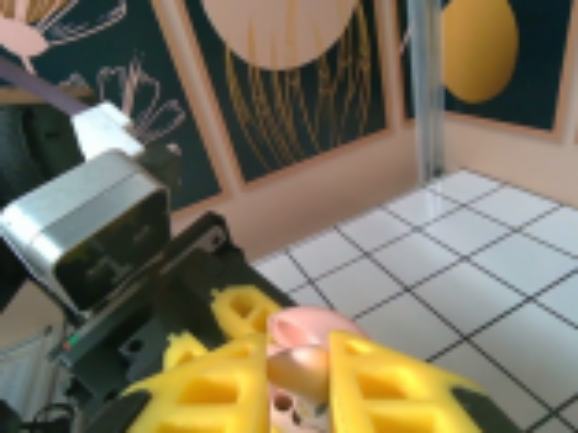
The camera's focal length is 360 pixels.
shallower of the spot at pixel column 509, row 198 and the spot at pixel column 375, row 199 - The spot at pixel column 509, row 198
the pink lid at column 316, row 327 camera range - 12.2 centimetres
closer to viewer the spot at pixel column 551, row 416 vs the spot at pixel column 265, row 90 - The spot at pixel column 551, row 416
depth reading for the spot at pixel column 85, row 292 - 11.5 centimetres
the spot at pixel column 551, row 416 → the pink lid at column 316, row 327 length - 32.9 centimetres
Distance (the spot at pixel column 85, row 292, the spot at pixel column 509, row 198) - 65.6 centimetres
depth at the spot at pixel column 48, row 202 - 9.9 centimetres
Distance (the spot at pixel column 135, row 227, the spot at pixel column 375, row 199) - 70.0 centimetres
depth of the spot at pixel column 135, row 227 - 11.4 centimetres
